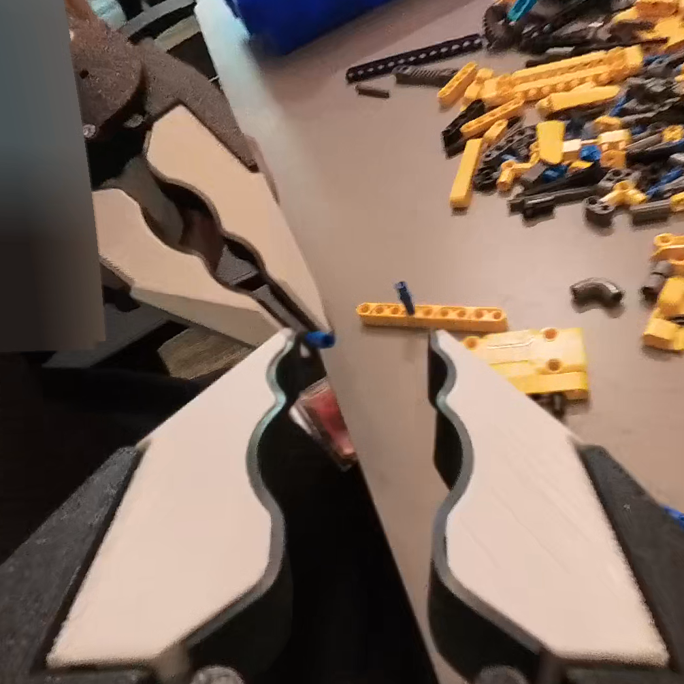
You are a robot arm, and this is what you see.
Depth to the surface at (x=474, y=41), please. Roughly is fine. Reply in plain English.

I'd estimate 40cm.

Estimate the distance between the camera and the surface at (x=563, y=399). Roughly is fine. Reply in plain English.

About 20cm from the camera.

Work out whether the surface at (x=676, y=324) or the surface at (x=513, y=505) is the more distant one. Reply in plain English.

the surface at (x=676, y=324)

